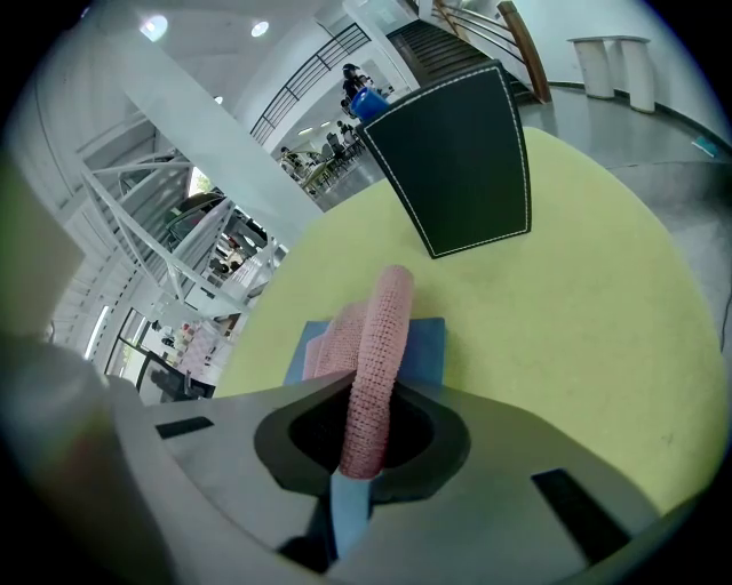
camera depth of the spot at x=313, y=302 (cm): 21.8
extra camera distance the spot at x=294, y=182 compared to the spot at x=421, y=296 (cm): 71.0
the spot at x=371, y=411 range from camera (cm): 7.6
